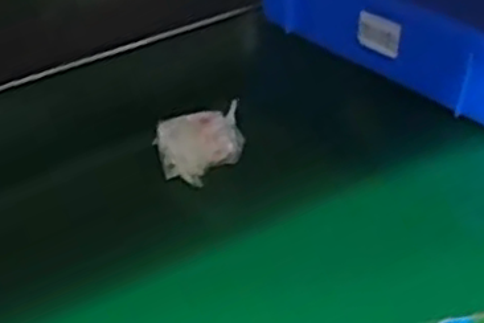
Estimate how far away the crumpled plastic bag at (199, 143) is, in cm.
60.2
